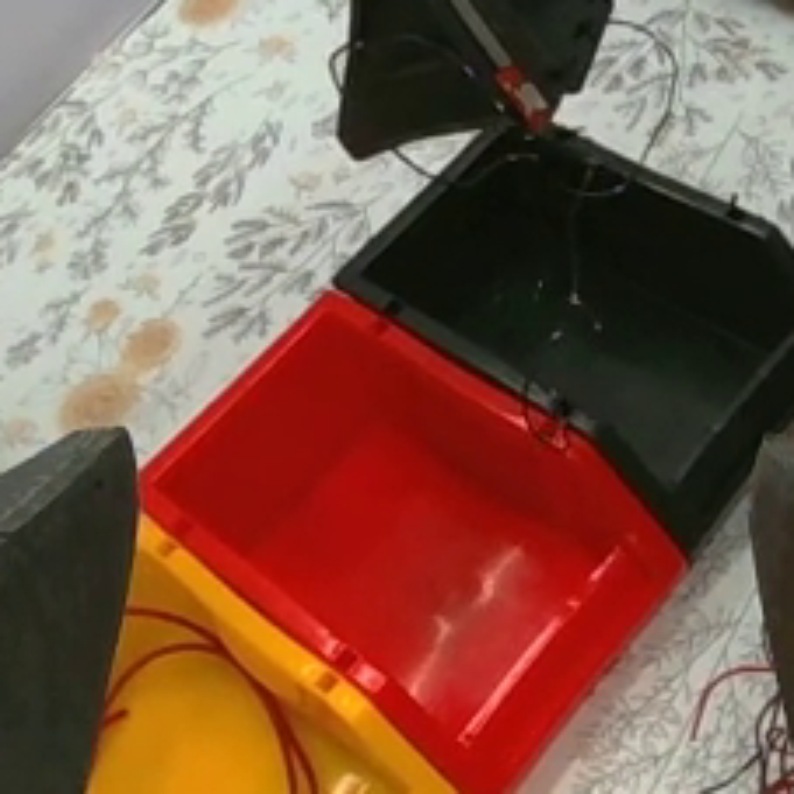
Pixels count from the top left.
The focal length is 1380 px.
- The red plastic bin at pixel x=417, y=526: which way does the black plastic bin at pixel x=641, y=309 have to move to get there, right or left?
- left
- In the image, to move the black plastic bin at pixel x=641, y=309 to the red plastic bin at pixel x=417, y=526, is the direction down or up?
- down
